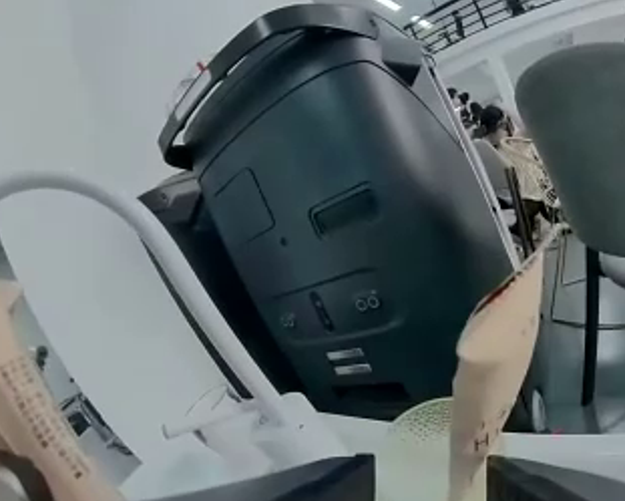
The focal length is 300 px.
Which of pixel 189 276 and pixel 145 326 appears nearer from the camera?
pixel 189 276

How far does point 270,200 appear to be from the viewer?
1.912 ft

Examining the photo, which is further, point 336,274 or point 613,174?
point 336,274

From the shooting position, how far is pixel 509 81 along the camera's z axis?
13.196 ft

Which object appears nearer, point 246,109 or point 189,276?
point 189,276

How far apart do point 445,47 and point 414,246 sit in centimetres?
584.6

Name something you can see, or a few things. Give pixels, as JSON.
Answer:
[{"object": "pale green cup", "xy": [414, 461]}]

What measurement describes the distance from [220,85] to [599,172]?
1.934ft

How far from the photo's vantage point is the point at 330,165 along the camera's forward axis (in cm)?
48.9

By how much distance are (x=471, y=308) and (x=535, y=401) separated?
1.097 ft

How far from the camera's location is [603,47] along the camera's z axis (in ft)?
0.579

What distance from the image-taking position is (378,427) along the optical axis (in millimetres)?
262

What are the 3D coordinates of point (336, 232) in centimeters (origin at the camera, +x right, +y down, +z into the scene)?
(3.9, -3.0, 51.6)

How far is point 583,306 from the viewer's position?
2.885ft

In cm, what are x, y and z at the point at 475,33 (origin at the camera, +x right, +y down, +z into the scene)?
(230.3, -371.3, 410.3)

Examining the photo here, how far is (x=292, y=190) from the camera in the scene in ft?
1.781

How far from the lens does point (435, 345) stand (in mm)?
479

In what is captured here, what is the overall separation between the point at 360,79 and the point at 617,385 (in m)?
0.968
